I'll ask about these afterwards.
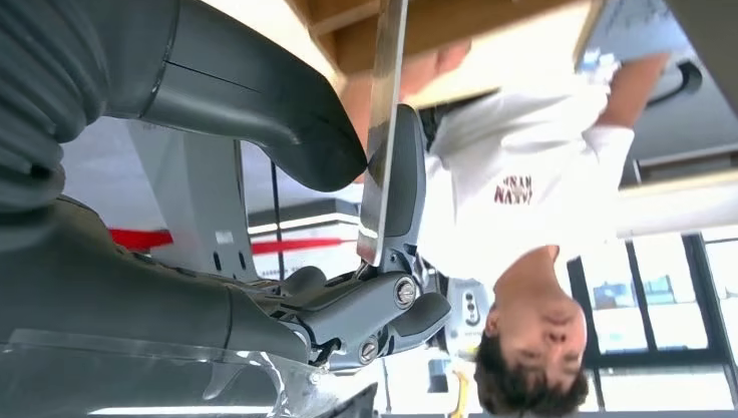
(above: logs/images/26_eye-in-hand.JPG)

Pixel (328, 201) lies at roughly 5389 millimeters from the camera.
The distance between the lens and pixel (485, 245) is 913 millimeters.
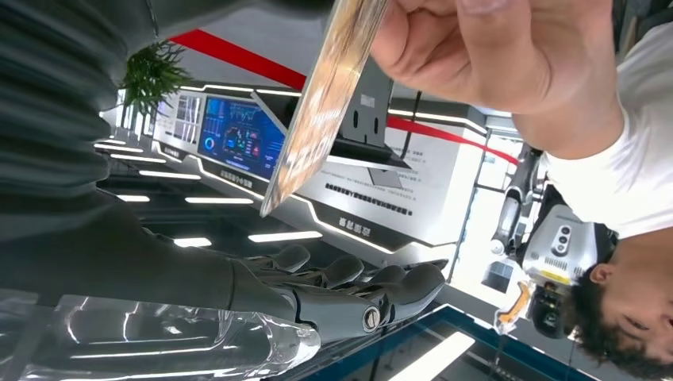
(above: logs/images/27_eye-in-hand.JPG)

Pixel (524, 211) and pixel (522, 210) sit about 39 millimeters from each other.
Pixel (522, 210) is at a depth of 1757 millimeters.
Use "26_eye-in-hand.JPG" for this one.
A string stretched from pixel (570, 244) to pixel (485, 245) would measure 189 millimeters.
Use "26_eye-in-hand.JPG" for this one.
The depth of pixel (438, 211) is 896 millimeters.
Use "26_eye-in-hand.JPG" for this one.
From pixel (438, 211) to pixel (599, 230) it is 360 millimeters.
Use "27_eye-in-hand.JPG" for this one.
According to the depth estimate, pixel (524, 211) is 1784 millimeters from the camera.
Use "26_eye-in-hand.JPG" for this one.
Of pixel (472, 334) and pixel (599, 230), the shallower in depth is pixel (599, 230).
